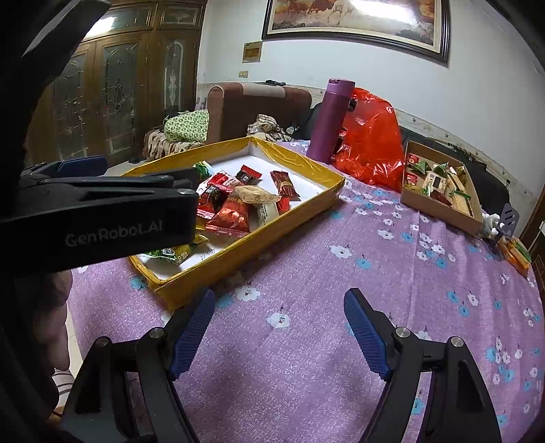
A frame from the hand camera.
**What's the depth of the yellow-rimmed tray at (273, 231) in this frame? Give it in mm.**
218 mm

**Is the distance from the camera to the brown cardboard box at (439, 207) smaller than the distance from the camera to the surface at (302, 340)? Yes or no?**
no

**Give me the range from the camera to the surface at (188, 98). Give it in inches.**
101.7 in

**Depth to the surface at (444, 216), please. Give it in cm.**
32.1 cm

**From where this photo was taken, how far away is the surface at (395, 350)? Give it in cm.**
6.3 cm

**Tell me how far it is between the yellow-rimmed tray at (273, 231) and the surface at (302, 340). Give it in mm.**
112 mm

